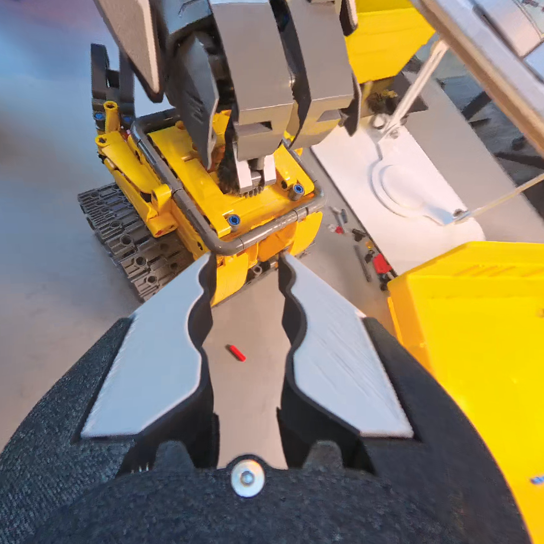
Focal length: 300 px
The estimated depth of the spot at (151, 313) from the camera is 92 mm.
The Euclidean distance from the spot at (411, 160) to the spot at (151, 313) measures 423 mm.
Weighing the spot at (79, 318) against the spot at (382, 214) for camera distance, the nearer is the spot at (79, 318).
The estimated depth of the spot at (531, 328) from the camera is 372 mm.
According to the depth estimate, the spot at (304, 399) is 69 mm from the camera.
